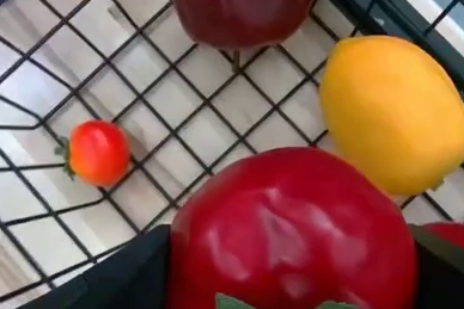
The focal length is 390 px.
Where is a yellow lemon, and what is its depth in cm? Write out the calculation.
Pixel: (394, 111)
Opposite edges: (329, 57), (457, 167)
Size in the image = sqrt((457 - 329)^2 + (167 - 57)^2) = 169 px
True size: about 7.3 cm
Depth = focal length * true size / size in the image = 390 * 7.3 / 169 = 16.8 cm
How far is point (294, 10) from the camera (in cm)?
16.9
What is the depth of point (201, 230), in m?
0.09
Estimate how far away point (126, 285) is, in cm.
7.2
